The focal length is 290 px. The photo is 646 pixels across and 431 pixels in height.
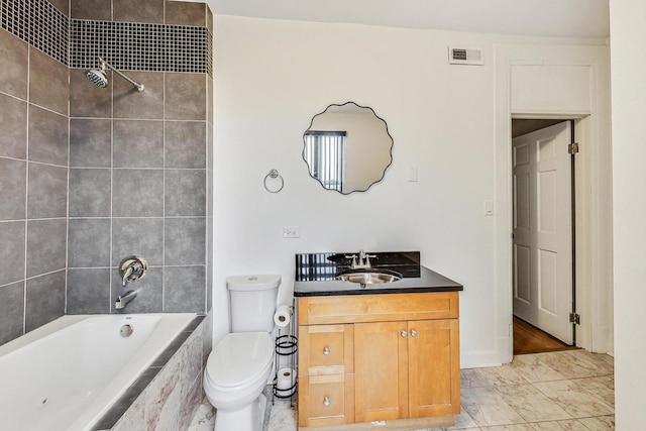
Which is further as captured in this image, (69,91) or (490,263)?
(490,263)

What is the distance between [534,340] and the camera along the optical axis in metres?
2.60

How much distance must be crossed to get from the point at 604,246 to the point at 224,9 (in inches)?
131

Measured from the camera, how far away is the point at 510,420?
166 cm

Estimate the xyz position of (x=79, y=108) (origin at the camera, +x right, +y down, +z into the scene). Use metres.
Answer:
(-1.51, -0.66, 1.83)

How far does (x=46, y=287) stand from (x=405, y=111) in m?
2.52

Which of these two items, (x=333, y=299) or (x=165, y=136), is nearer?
(x=333, y=299)

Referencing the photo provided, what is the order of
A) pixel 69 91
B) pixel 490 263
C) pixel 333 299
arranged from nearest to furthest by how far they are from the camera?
pixel 333 299 < pixel 69 91 < pixel 490 263

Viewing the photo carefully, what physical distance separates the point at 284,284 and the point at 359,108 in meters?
1.37

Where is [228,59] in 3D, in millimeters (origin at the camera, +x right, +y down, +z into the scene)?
(-654, -1085, 2045)

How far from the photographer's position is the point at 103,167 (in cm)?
184

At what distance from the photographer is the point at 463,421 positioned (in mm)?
1656

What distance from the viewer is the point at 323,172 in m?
2.10

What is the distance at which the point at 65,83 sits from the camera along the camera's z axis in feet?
5.88

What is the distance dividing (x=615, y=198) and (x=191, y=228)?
1.96 metres

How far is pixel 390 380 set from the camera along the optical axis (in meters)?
1.54

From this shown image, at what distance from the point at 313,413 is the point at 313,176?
4.64 feet

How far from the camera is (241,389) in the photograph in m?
1.33

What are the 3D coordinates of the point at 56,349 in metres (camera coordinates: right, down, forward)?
(-1.36, 0.68, 1.50)

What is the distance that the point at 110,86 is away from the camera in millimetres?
1841

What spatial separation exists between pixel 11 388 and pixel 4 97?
1324mm

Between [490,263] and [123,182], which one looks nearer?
[123,182]

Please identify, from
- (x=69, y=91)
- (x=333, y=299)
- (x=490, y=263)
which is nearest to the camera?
(x=333, y=299)
